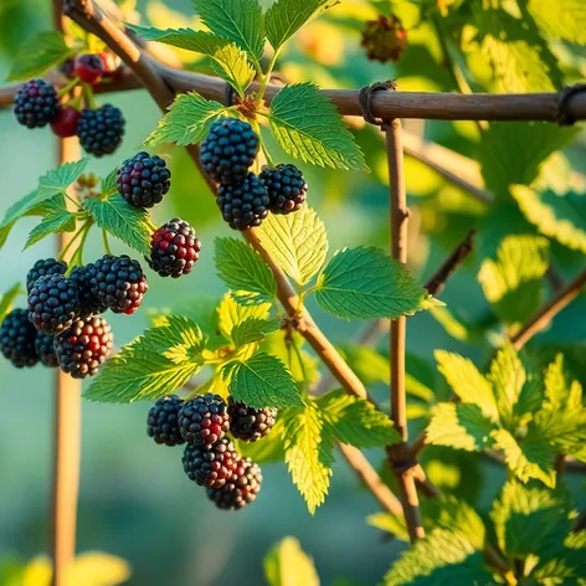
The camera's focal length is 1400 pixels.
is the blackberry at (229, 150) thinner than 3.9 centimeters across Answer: yes
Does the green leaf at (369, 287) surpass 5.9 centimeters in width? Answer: no
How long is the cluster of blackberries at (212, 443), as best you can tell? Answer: 5.0 centimeters
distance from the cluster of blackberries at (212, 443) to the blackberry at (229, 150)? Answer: 11.1 centimeters
